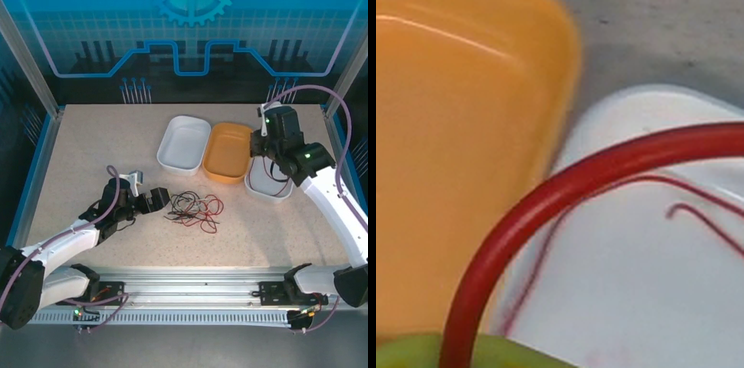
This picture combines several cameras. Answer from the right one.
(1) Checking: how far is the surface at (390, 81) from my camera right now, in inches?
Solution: The surface at (390, 81) sits about 16.9 in away.
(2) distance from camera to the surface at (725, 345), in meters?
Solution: Approximately 0.406 m.
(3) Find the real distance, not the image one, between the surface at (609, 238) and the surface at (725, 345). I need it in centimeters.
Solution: Just about 7.8 cm.
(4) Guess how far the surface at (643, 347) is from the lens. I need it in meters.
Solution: Depth: 0.400 m.
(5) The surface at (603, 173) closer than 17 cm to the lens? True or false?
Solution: true
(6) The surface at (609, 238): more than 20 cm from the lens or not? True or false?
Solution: true
